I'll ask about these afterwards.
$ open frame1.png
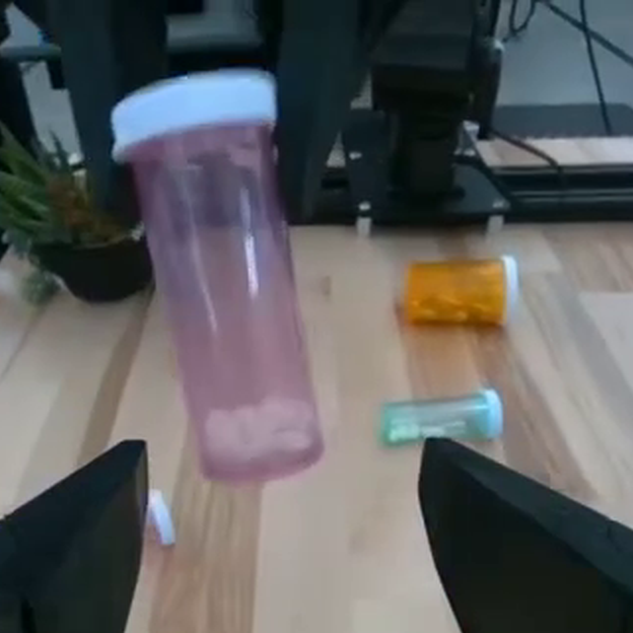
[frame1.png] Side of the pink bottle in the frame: left.
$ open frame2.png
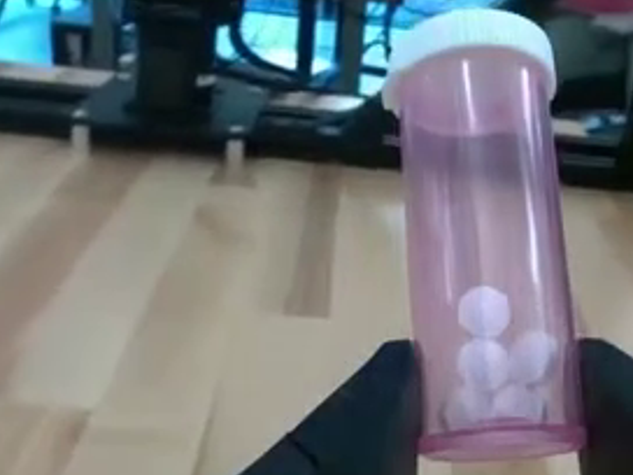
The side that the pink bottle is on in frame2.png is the right.
